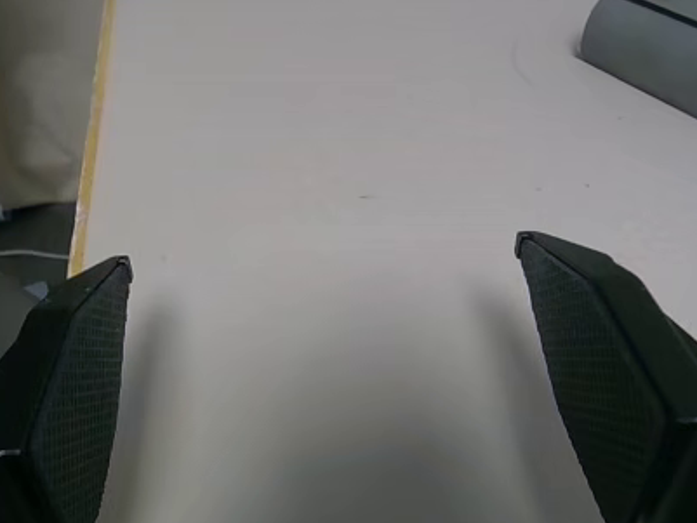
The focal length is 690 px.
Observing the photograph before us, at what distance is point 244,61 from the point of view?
25.8 centimetres

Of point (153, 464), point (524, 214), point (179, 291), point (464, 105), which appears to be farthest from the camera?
point (464, 105)

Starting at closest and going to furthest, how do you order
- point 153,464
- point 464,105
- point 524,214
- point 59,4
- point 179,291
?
point 153,464, point 179,291, point 524,214, point 464,105, point 59,4

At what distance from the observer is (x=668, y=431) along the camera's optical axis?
0.274 feet

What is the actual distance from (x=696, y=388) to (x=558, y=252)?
0.038 m

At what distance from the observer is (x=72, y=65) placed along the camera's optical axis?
110.1 centimetres

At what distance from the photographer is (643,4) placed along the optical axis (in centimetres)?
25.5

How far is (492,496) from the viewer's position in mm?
131

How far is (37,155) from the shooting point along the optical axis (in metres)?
1.165

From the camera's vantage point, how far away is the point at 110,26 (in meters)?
0.275

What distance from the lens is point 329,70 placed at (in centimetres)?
25.8

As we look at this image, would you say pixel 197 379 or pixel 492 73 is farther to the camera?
pixel 492 73

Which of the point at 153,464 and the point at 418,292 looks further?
the point at 418,292

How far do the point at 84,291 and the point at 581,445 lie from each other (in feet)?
0.266

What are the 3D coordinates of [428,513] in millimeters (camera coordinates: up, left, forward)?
(-46, -14, 127)

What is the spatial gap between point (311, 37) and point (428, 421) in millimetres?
187

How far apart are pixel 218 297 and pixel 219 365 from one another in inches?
0.84

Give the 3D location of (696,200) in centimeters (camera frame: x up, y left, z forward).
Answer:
(1.8, -10.0, 20.8)

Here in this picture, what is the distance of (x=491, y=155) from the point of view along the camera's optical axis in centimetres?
22.0

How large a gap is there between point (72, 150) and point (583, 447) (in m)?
1.222

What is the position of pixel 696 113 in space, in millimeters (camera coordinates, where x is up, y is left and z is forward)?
(52, -121, 250)

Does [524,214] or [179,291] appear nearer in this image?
[179,291]

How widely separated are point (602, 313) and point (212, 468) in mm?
75
